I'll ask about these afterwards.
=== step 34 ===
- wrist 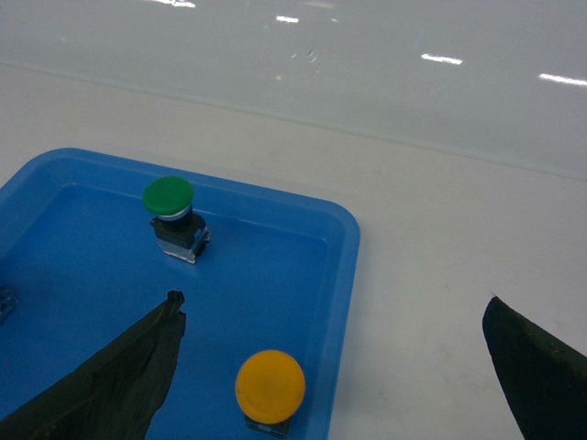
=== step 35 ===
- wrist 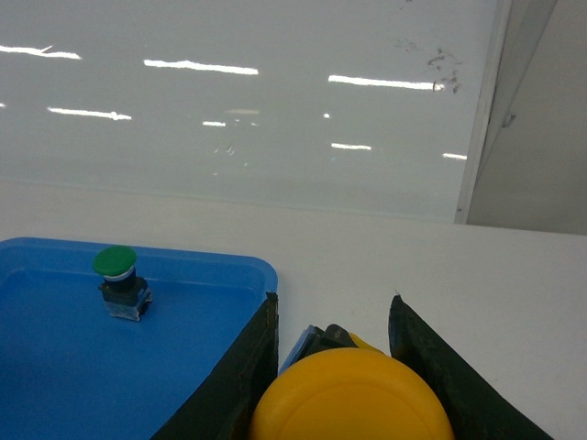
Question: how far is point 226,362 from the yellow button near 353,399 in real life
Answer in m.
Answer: 0.025

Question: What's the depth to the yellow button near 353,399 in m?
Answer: 0.065

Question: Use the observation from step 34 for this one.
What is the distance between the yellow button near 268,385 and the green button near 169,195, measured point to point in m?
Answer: 0.156

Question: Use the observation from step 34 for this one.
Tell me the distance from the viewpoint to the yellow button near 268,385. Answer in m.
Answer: 0.202

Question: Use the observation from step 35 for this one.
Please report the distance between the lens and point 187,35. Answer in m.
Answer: 0.497

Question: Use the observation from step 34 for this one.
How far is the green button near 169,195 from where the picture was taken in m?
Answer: 0.276

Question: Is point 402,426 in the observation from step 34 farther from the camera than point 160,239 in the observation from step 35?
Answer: no

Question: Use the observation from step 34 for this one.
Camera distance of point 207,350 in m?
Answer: 0.284

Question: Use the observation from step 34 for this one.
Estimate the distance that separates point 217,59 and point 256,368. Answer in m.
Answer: 0.393

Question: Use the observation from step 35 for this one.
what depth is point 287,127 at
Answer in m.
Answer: 0.536

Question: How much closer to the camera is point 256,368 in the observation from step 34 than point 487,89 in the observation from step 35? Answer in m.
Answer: 0.314

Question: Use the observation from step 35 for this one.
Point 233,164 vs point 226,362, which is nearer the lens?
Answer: point 226,362

